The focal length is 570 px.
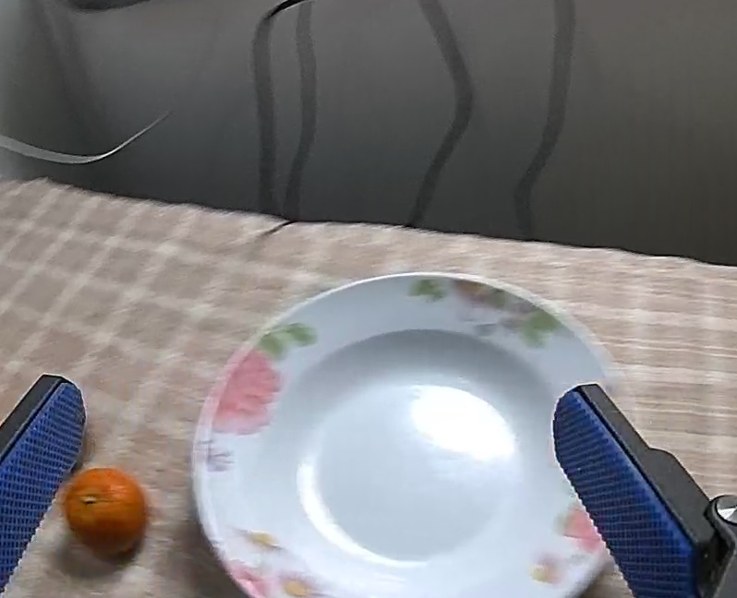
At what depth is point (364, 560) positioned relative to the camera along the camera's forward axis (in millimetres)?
206

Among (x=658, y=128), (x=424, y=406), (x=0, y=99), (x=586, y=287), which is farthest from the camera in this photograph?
(x=0, y=99)

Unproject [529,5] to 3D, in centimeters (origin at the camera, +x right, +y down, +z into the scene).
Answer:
(11.9, -20.3, 35.2)

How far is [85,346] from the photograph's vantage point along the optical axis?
0.304 meters

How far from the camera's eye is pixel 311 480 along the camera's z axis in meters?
0.235

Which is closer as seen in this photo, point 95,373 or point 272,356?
point 272,356

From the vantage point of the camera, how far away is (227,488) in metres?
0.211

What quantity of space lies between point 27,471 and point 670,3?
42.4cm

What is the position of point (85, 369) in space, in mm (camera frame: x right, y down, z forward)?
(-158, 44, 292)

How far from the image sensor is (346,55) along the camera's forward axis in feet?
1.385

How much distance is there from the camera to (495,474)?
9.02 inches

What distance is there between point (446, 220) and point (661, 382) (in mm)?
287

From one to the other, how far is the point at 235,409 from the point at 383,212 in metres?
0.319

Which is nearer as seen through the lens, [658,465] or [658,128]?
[658,465]

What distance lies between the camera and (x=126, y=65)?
0.488 m

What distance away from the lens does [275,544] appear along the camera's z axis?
0.660 ft

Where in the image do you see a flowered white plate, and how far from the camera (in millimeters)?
(403,472), 236 millimeters

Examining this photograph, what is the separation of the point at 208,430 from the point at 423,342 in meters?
0.107
